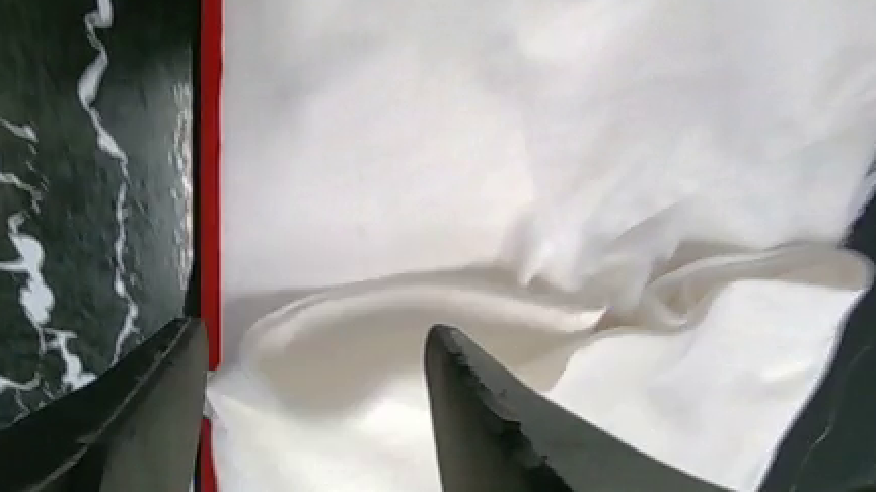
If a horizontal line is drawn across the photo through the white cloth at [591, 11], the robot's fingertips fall below it.
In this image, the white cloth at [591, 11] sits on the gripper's right.
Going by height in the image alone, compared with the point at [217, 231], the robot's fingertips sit lower.
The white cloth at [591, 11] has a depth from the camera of 22.5 centimeters.
